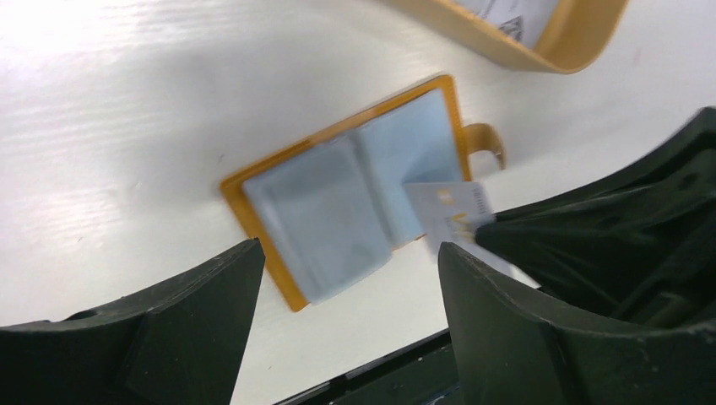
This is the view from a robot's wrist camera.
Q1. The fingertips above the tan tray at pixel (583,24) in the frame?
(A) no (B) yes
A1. (A) no

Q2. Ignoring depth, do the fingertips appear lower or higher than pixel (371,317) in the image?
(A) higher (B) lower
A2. (A) higher

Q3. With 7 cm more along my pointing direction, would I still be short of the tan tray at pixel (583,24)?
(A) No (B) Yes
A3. (B) Yes

